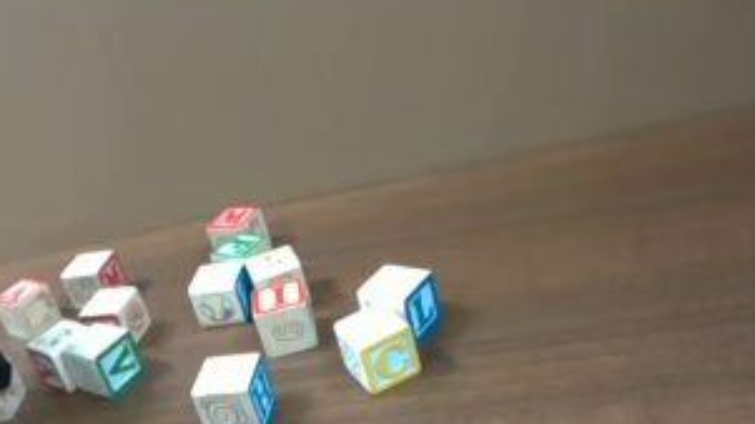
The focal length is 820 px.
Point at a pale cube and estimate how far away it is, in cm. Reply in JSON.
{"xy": [234, 390], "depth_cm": 39.3}
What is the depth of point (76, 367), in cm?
47.3
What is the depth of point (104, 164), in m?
0.650
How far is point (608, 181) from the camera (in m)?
0.531
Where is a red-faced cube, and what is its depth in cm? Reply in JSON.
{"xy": [284, 322], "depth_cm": 44.9}
